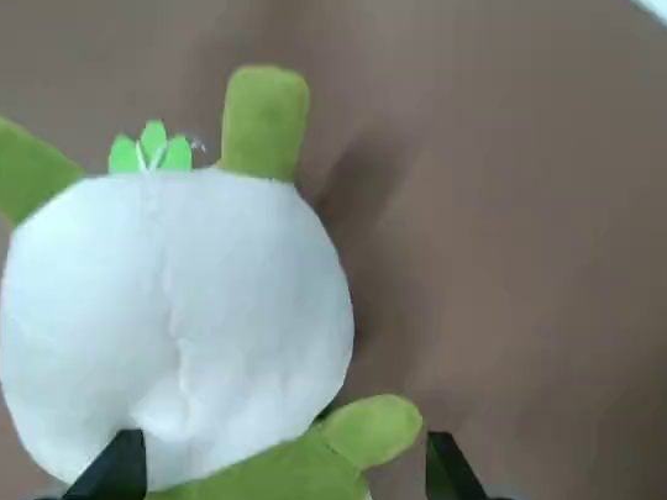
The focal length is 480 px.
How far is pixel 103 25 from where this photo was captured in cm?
25.3

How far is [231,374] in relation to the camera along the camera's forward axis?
0.501ft

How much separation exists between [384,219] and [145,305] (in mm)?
138

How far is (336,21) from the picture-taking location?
261 millimetres

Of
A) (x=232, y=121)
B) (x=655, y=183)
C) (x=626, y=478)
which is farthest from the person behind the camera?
(x=655, y=183)

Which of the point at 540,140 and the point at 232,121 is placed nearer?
the point at 232,121

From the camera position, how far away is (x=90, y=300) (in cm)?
14.1

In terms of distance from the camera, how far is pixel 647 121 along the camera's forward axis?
265 mm

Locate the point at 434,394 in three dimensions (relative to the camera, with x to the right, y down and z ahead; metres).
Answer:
(0.050, 0.073, 0.239)

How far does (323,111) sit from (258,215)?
0.355ft

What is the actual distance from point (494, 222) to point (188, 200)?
162 mm

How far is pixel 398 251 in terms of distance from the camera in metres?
0.247

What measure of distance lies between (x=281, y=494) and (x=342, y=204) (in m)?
0.143

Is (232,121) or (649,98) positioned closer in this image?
(232,121)

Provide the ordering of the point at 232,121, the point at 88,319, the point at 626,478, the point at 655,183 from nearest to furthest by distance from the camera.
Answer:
the point at 88,319 < the point at 232,121 < the point at 626,478 < the point at 655,183

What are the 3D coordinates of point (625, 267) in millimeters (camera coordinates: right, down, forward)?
(152, 9, 253)

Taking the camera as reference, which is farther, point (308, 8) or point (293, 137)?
point (308, 8)

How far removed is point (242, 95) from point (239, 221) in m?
0.051

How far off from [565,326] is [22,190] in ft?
0.812

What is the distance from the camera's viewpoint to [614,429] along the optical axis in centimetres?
24.2

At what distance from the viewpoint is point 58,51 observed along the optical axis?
0.250 metres

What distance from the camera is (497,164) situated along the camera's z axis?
256 mm

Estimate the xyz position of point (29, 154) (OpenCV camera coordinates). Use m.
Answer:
(-0.102, -0.032, 0.156)
